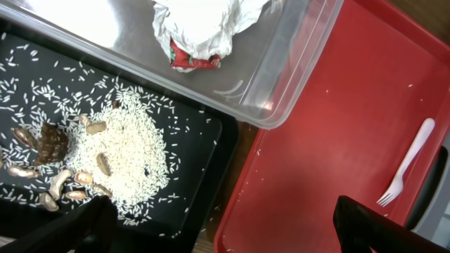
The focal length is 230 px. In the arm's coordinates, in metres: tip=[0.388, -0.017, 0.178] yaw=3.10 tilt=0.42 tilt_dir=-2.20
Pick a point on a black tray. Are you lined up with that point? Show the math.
Black tray: pixel (205, 163)
Spot straight below the gripper: (187, 137)
Gap right in the picture ≈ 0.022 m
Gap up in the picture ≈ -0.034 m
Picture right, in the arm's axes = (cos(yaw), sin(yaw)) = (cos(3.10), sin(3.10)) = (-0.999, 0.042)
Picture up, in the arm's axes = (-sin(yaw), cos(yaw)) = (-0.042, -0.999)
Move = gap right * picture right + gap up * picture up = 0.022 * (-0.999, 0.042) + (-0.034) * (-0.042, -0.999) = (-0.021, 0.035) m
Target = tip + move = (0.388, -0.017) + (-0.021, 0.035) = (0.367, 0.018) m
Distance to move = sqrt((-0.021)^2 + 0.035^2) = 0.041 m
Lined up (within 0.02 m)? 0.041 >= 0.02, so no
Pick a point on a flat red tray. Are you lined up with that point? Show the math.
Flat red tray: pixel (316, 176)
Spot straight below the gripper: (187, 137)
Gap right in the picture ≈ 0.183 m
Gap up in the picture ≈ -0.062 m
Picture right, in the arm's axes = (cos(yaw), sin(yaw)) = (cos(3.10), sin(3.10)) = (-0.999, 0.042)
Picture up, in the arm's axes = (-sin(yaw), cos(yaw)) = (-0.042, -0.999)
Move = gap right * picture right + gap up * picture up = 0.183 * (-0.999, 0.042) + (-0.062) * (-0.042, -0.999) = (-0.180, 0.070) m
Target = tip + move = (0.388, -0.017) + (-0.180, 0.070) = (0.208, 0.053) m
Distance to move = sqrt((-0.180)^2 + 0.070^2) = 0.193 m
Lined up (within 0.02 m)? 0.193 >= 0.02, so no
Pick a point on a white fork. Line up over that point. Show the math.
White fork: pixel (408, 161)
Spot straight below the gripper: (187, 137)
Gap right in the picture ≈ 0.347 m
Gap up in the picture ≈ -0.050 m
Picture right, in the arm's axes = (cos(yaw), sin(yaw)) = (cos(3.10), sin(3.10)) = (-0.999, 0.042)
Picture up, in the arm's axes = (-sin(yaw), cos(yaw)) = (-0.042, -0.999)
Move = gap right * picture right + gap up * picture up = 0.347 * (-0.999, 0.042) + (-0.050) * (-0.042, -0.999) = (-0.345, 0.065) m
Target = tip + move = (0.388, -0.017) + (-0.345, 0.065) = (0.043, 0.048) m
Distance to move = sqrt((-0.345)^2 + 0.065^2) = 0.351 m
Lined up before the move (within 0.02 m)? 0.351 >= 0.02, so no
